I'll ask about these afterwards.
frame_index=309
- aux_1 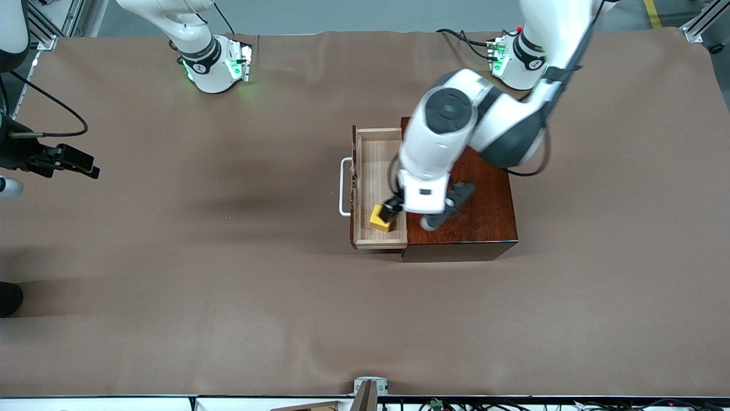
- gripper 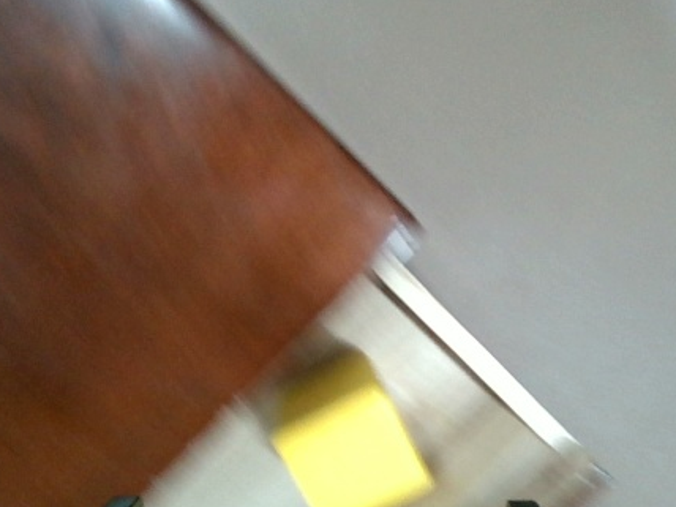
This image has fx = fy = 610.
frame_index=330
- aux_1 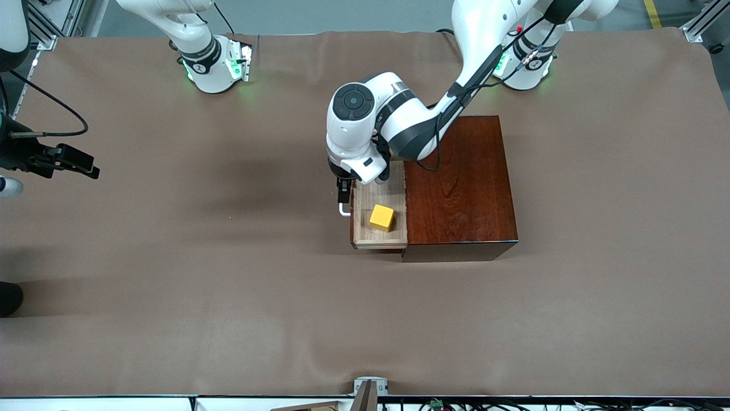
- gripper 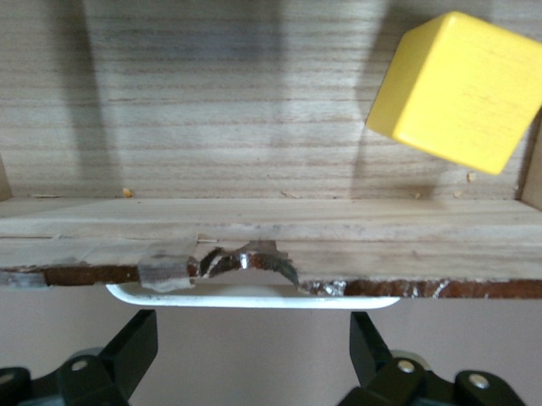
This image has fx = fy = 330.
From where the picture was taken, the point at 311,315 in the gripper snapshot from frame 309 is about 20 centimeters away.
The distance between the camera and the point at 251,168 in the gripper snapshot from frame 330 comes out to 19 centimeters.
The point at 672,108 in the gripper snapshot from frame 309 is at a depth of 41 centimeters.
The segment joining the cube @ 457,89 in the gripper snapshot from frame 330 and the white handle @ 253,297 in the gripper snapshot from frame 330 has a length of 16 centimeters.
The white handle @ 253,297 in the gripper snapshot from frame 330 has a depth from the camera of 21 centimeters.
